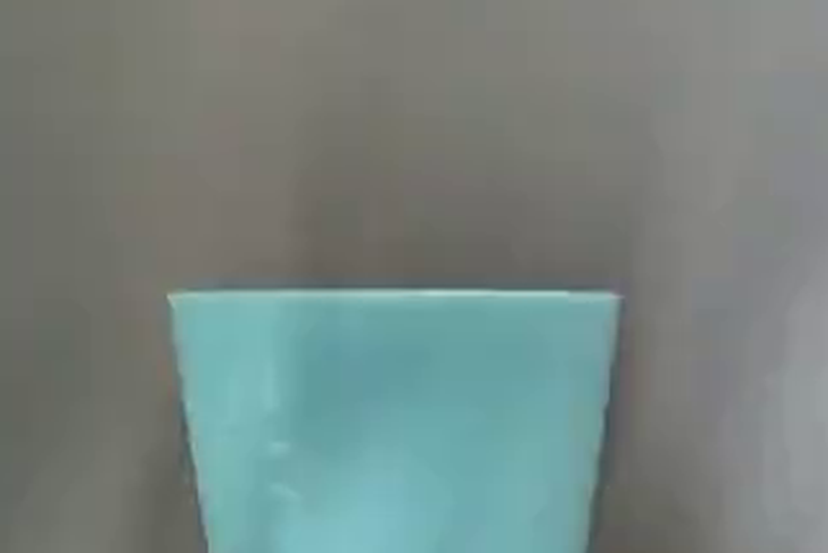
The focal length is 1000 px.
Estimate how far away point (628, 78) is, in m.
0.202
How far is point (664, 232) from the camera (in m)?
0.202
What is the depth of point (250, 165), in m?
0.208
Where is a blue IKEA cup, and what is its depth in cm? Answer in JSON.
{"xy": [397, 441], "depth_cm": 14.2}
